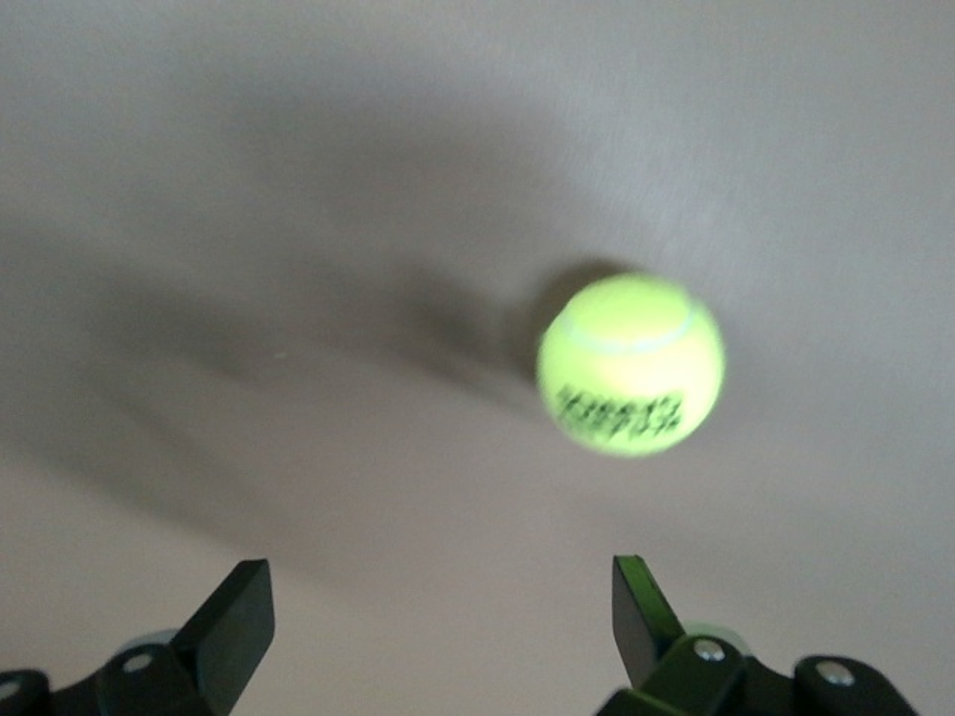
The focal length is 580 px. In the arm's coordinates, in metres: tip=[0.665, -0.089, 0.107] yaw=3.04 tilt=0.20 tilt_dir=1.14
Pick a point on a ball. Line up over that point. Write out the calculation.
Ball: pixel (630, 363)
Going straight down, the gripper lands at: (469, 424)
Gap right in the picture ~ 0.059 m
Gap up in the picture ~ 0.047 m
Picture right, in the arm's axes = (cos(yaw), sin(yaw)) = (cos(3.04), sin(3.04)) = (-0.995, 0.101)
Picture up, in the arm's axes = (-sin(yaw), cos(yaw)) = (-0.101, -0.995)
Move = gap right * picture right + gap up * picture up = 0.059 * (-0.995, 0.101) + 0.047 * (-0.101, -0.995) = (-0.063, -0.041) m
New position = tip + move = (0.665, -0.089) + (-0.063, -0.041) = (0.602, -0.130) m
Length of the move = sqrt((-0.063)**2 + (-0.041)**2) = 0.075 m
Lined up to begin with (within 0.02 m)? 0.075 >= 0.02, so no
